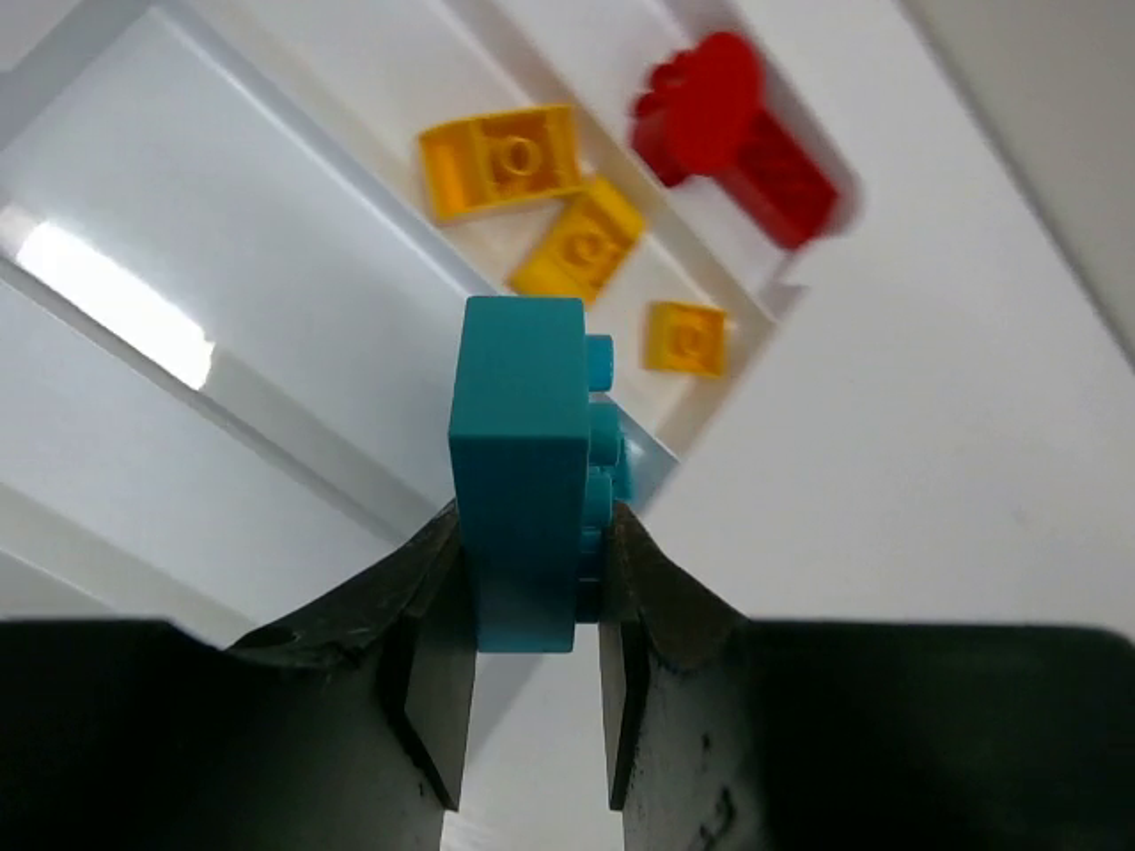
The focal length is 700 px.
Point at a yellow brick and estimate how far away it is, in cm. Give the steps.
Location: (586, 247)
Endpoints: (552, 228), (611, 276)
Size in the image = sqrt((611 - 552)^2 + (276 - 228)^2) = 76 px
Actual size ≈ 3.2 cm
Distance = focal length * actual size / size in the image = 700 * 3.2 / 76 = 29.5 cm
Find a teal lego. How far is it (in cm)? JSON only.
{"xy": [538, 451], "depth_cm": 9.2}
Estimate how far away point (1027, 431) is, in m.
0.444
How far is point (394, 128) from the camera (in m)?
0.265
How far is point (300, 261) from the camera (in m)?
0.260
